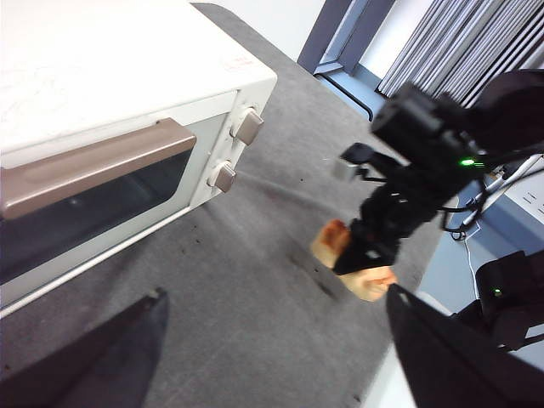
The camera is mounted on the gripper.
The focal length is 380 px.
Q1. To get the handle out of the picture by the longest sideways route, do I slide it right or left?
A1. right

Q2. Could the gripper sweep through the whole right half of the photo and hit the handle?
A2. no

